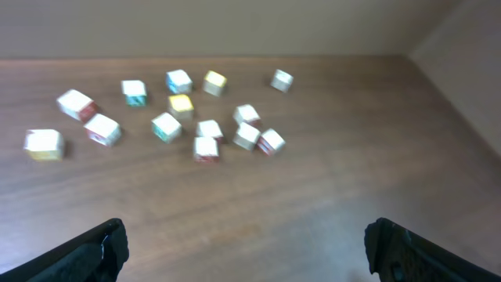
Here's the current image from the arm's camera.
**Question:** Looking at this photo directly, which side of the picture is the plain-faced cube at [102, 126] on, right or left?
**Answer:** Left.

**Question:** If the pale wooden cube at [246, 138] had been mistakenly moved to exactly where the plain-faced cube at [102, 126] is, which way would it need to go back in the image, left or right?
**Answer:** Right.

